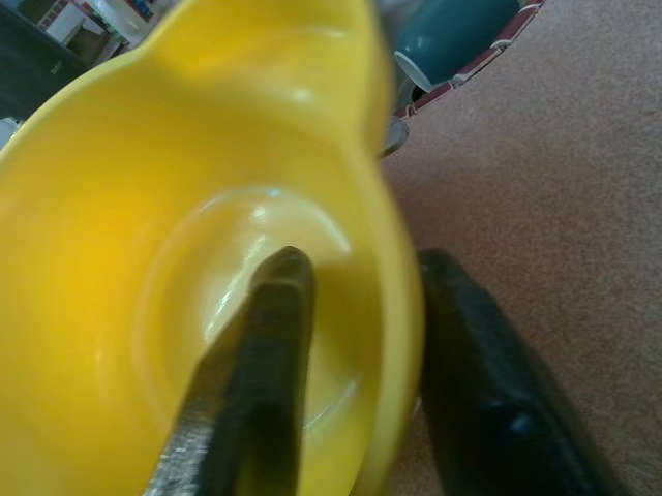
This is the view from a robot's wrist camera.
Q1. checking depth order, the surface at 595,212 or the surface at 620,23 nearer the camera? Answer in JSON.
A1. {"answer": "surface at 595,212"}

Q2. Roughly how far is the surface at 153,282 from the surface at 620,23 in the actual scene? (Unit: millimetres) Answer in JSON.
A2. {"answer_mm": 169}

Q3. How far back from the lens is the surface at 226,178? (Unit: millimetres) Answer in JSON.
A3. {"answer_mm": 124}

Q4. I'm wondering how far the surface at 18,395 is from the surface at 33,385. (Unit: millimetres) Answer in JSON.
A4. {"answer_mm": 4}

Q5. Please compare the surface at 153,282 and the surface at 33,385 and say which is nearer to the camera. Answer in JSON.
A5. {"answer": "surface at 33,385"}

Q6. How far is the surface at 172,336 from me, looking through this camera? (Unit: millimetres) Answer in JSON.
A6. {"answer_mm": 129}

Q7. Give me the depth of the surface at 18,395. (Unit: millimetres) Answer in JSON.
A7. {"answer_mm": 107}

